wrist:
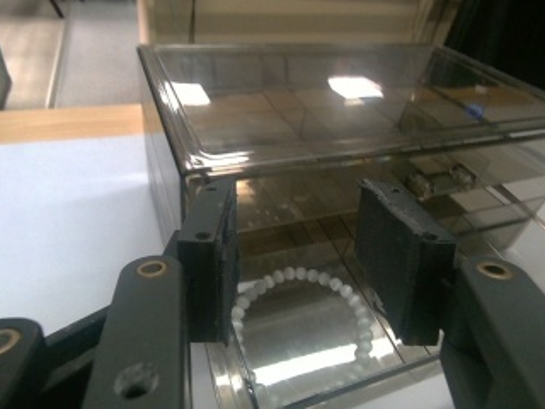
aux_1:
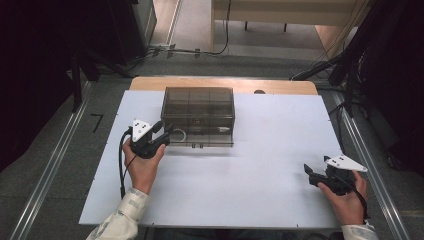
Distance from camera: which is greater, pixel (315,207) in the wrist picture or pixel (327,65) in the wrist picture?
pixel (327,65) in the wrist picture
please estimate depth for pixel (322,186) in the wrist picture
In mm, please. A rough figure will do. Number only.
149
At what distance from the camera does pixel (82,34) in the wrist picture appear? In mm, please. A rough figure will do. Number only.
2317
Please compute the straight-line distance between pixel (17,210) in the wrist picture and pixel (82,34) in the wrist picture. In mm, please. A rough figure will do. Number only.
2571
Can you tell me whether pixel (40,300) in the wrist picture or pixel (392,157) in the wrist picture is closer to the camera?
pixel (392,157) in the wrist picture
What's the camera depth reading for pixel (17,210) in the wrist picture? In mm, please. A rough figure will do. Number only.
239
